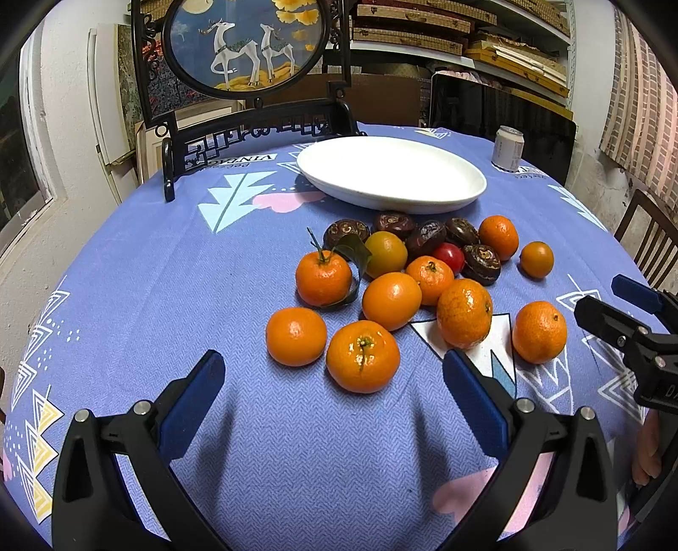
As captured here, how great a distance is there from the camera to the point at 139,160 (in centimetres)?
99.1

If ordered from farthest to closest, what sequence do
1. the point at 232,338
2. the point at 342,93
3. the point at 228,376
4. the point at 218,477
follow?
the point at 342,93 > the point at 232,338 > the point at 228,376 > the point at 218,477

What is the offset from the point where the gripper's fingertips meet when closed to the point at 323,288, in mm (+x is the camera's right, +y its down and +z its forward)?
(-8, -27, 42)

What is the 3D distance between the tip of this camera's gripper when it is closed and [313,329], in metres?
0.019

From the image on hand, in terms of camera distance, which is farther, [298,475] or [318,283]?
[318,283]

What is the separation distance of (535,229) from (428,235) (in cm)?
20.5

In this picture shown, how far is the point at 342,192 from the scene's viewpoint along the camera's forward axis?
25.1 centimetres

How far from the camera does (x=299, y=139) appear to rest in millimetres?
478

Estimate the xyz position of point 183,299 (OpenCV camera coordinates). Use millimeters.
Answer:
(-129, 19, 194)

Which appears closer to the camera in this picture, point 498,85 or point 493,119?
point 498,85

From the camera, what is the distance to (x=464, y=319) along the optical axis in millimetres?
141

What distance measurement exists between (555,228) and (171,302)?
478mm

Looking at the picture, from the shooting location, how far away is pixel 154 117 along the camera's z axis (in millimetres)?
289

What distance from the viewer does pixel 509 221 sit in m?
0.210

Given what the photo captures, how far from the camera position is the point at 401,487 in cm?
9.9

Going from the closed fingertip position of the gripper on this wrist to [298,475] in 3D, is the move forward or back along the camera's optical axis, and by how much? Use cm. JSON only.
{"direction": "back", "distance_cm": 2.4}

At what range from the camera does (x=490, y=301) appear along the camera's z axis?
0.149 meters

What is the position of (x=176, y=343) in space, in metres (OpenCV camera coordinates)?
(-0.118, 0.049, 0.163)

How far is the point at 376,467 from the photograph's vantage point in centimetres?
10.9

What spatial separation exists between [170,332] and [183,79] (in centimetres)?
39.5

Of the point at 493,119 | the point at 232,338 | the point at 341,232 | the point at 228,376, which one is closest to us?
the point at 228,376

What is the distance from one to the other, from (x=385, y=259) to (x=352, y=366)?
9.2 centimetres

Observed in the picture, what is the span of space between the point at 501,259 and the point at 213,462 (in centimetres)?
28.0

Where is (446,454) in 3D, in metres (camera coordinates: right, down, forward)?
(0.061, 0.099, 0.110)

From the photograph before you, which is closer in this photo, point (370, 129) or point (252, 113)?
point (252, 113)

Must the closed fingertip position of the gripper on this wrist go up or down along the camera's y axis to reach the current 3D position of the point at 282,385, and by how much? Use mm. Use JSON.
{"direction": "down", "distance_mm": 31}

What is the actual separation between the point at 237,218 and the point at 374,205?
6.03 inches
